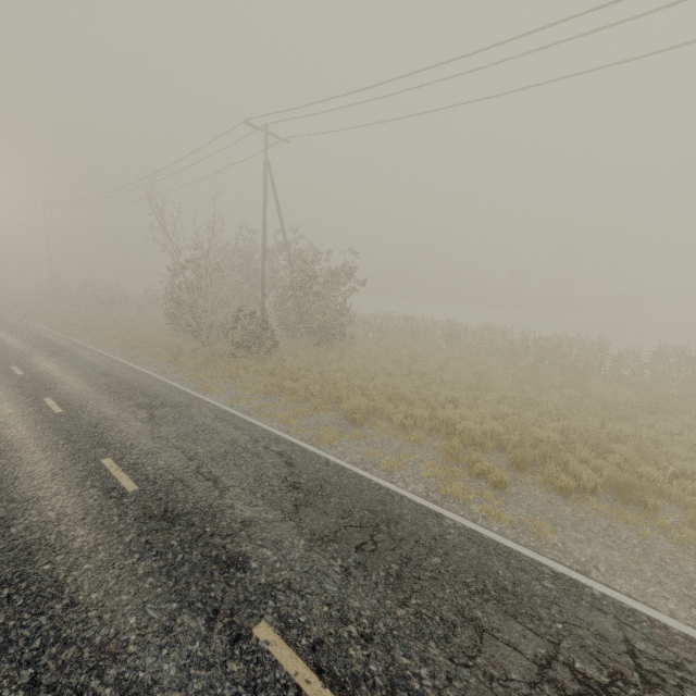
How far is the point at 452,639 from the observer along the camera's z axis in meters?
4.16

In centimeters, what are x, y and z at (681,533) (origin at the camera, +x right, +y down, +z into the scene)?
(598, 332, 624)

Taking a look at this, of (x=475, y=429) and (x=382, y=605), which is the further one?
(x=475, y=429)

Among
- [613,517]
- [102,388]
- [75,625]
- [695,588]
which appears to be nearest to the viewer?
[75,625]

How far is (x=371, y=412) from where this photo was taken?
1151cm

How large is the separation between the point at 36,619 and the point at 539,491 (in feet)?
28.2

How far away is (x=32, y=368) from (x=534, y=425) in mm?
19727

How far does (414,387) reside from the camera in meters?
13.4

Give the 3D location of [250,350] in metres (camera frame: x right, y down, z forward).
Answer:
(-5.15, 0.14, 18.42)

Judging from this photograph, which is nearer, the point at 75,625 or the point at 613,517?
the point at 75,625

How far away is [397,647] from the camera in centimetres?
406

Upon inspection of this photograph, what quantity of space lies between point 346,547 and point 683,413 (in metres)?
12.7

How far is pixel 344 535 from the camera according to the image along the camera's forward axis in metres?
5.80

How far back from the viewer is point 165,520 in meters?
6.05

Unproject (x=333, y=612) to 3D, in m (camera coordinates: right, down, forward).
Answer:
(-0.19, 3.39, 4.46)

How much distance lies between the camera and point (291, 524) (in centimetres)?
601

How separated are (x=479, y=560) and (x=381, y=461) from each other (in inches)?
129

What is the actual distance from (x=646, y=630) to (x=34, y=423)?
1371cm

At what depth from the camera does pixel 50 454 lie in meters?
8.16

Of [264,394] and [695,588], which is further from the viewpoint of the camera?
[264,394]

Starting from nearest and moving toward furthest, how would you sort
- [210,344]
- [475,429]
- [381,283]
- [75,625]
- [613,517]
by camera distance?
[75,625], [613,517], [475,429], [210,344], [381,283]

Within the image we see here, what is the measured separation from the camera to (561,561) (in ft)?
18.3
